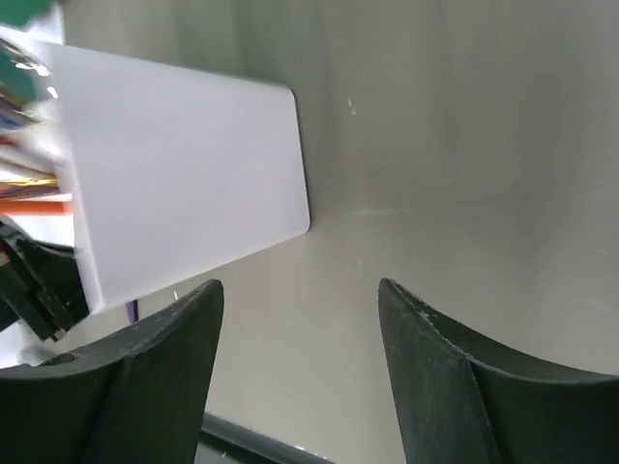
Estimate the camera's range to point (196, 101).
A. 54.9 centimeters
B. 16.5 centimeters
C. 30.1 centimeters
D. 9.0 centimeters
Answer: B
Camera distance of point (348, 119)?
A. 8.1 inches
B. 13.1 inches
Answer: A
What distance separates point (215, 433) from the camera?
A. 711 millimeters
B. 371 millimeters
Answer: B
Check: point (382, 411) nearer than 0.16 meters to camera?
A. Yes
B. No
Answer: B
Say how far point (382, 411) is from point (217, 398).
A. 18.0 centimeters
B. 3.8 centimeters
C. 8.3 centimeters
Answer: A
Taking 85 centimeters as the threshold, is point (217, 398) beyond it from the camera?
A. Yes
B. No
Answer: B
